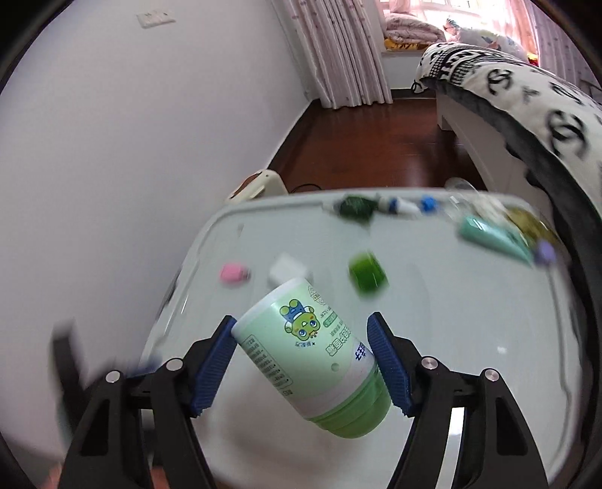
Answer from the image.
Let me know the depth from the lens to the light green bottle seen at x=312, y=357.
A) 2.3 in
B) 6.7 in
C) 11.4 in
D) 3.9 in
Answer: D
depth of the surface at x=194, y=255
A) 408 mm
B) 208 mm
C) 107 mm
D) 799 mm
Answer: A
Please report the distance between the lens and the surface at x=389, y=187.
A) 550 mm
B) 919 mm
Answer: B
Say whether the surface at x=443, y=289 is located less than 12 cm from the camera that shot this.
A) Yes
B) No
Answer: B
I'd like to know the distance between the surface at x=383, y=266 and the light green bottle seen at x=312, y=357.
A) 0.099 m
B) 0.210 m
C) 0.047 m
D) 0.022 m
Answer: B
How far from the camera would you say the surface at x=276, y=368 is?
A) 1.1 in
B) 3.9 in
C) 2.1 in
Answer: B
